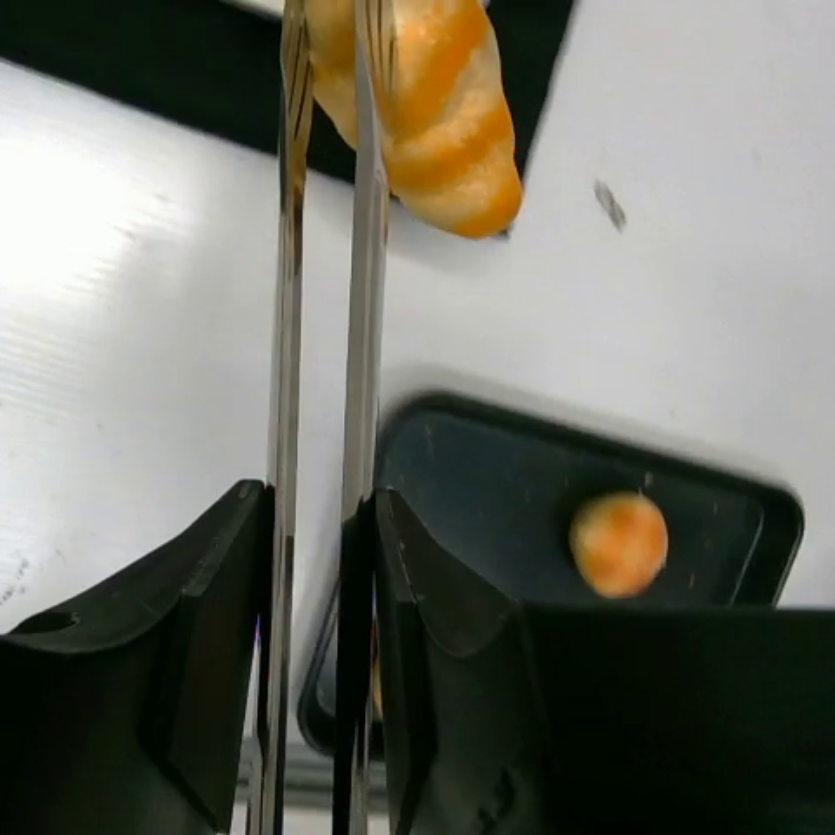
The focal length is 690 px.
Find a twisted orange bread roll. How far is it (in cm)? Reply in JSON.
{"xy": [444, 106], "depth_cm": 23.1}
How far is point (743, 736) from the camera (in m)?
0.030
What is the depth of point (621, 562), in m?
0.433
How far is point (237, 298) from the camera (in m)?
0.366
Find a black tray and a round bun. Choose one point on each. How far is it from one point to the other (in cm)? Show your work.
Black tray: pixel (519, 505), depth: about 44.2 cm
Round bun: pixel (618, 541), depth: about 43.1 cm
Gap across the image: about 6.4 cm
Depth gap = 44.2 - 43.1 = 1.1 cm
Straight-line distance = sqrt(gap across the image^2 + depth gap^2) = sqrt(6.4^2 + 1.1^2) = 6.5 cm
